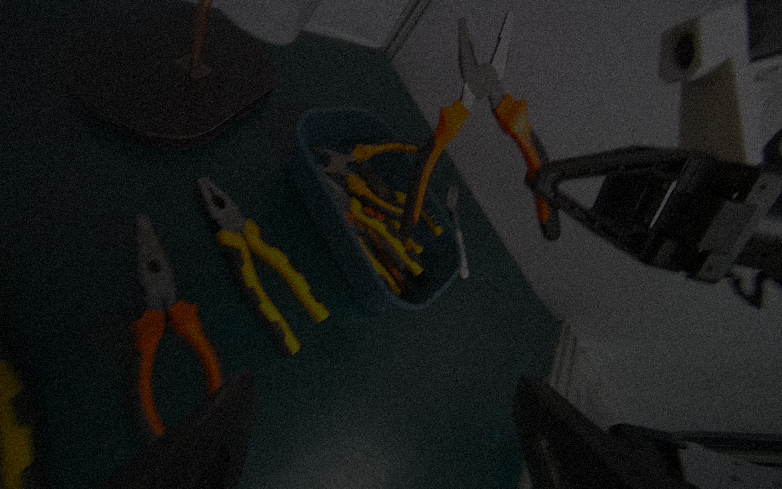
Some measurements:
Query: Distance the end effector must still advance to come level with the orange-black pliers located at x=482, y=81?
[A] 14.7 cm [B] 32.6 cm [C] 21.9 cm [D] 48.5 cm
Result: A
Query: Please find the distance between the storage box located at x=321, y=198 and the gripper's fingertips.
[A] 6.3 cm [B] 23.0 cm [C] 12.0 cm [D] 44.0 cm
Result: B
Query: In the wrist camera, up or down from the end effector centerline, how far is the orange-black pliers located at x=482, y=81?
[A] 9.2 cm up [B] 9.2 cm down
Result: A
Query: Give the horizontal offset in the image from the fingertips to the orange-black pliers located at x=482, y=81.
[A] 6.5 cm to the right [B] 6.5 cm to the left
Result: A
